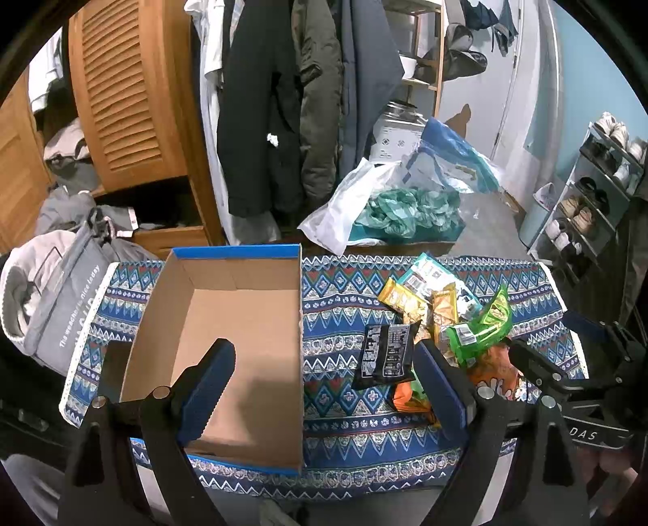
### How far do you reckon the surface at (x=222, y=403) is from the surface at (x=288, y=431) (cm)? Number only.
11.0

### Tell me how far into the scene the surface at (x=222, y=403) sits, measured from the camera. Give it in cm. Number only.
31.7

### how far is the surface at (x=275, y=480) from the surface at (x=534, y=293) in real life
Give it in cm. Number only.
65.2

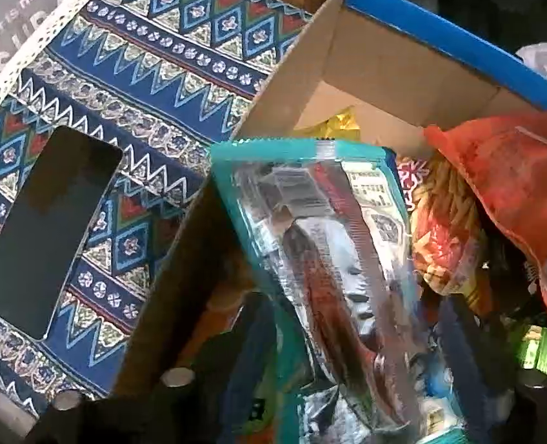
### How far do you reckon the surface at (x=352, y=289) is from the surface at (x=428, y=40) (cm)? Number only.
18.4

### Tell me how far into the scene the surface at (x=428, y=40) sits, measured from the camera. Give it in cm. Number only.
22.9

### how far is the surface at (x=146, y=202) from the surface at (x=28, y=239) in real life
Give it in cm. Number only.
10.5

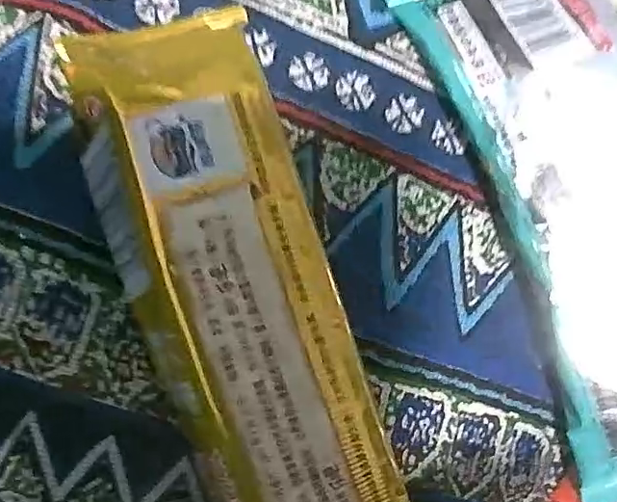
### How far do you reckon the surface at (x=499, y=251) is from the surface at (x=499, y=330) (cm)? Number only.
2.2

### Tell me how far into the scene the surface at (x=470, y=337) sits, measured from the camera. Give it in cm. Number only.
15.2

### how far is the surface at (x=15, y=290) from the surface at (x=456, y=228) in real life
Give it in cm. Number only.
11.1

